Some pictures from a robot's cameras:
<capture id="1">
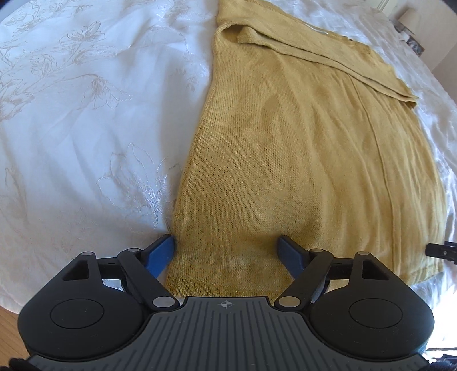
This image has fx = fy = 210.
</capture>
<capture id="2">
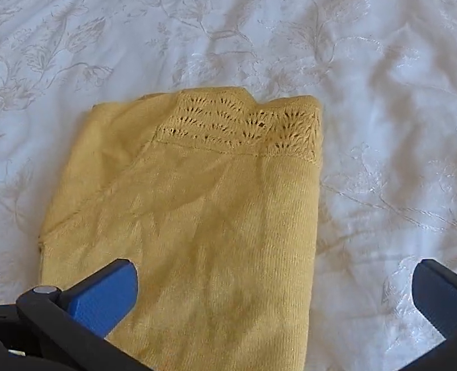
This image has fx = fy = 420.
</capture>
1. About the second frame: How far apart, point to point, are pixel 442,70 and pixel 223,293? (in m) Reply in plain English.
Between pixel 442,70 and pixel 223,293, the distance is 0.279 m.
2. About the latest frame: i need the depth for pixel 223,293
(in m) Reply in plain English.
The z-distance from the camera to pixel 223,293 is 0.254 m.
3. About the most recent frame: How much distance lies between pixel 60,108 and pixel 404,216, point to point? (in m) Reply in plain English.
From pixel 60,108 to pixel 404,216 it is 0.345 m.
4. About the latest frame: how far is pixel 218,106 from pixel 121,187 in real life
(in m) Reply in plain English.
distance from pixel 121,187 to pixel 218,106 is roughly 0.104 m
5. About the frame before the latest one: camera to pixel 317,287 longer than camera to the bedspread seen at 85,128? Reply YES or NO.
NO
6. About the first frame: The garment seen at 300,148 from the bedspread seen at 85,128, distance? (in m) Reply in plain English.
The garment seen at 300,148 and the bedspread seen at 85,128 are 0.163 m apart.
